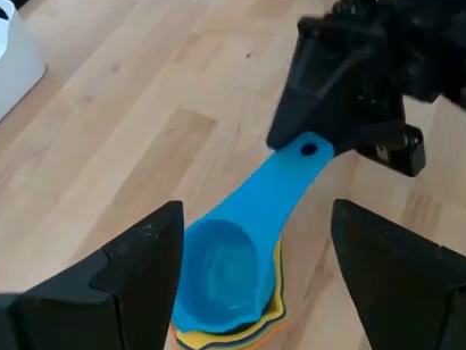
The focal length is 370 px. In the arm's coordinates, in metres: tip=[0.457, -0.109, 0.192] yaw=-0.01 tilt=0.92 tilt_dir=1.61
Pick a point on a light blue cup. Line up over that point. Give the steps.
Light blue cup: pixel (215, 314)
Spot straight below the gripper: (258, 303)
Gap right in the picture ≈ -0.024 m
Gap up in the picture ≈ -0.006 m
Picture right, in the arm's axes = (cos(yaw), sin(yaw)) = (cos(-0.01), sin(-0.01)) = (1.000, -0.010)
Picture up, in the arm's axes = (-sin(yaw), cos(yaw)) = (0.010, 1.000)
Move = gap right × picture right + gap up × picture up = -0.024 × (1.000, -0.010) + (-0.006) × (0.010, 1.000) = (-0.024, -0.006) m
Target = tip + move = (0.457, -0.109) + (-0.024, -0.006) = (0.433, -0.115) m
Distance to move = √((-0.024)² + (-0.006)²) = 0.025 m
Lined up already (within 0.02 m)? 0.025 ≥ 0.02, so no
